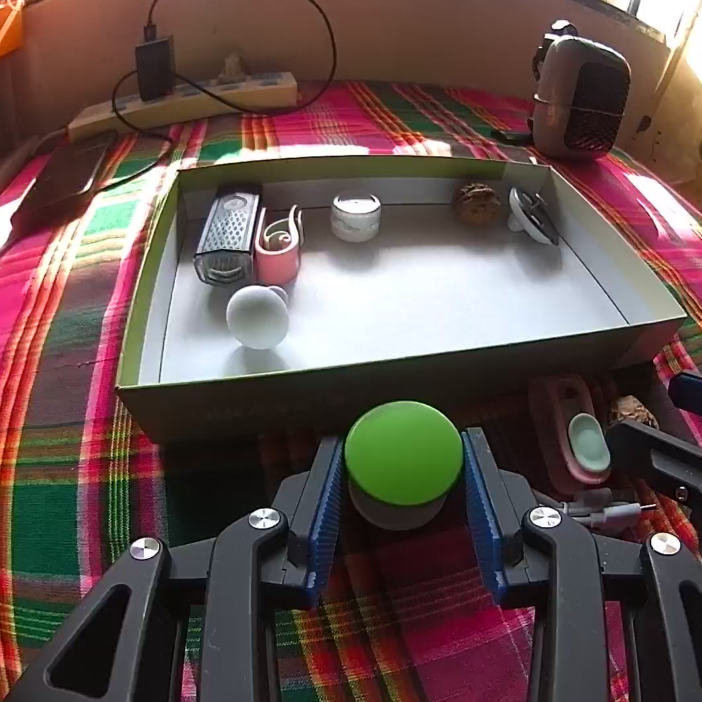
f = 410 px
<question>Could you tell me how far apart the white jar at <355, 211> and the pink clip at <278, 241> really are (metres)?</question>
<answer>0.044 metres</answer>
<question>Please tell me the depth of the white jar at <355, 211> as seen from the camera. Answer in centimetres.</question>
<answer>20.4 centimetres</answer>
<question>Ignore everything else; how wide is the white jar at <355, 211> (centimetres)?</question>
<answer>2.6 centimetres</answer>
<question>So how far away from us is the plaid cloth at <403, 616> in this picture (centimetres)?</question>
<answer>10.4 centimetres</answer>
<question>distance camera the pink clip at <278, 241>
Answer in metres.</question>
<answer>0.186 metres</answer>
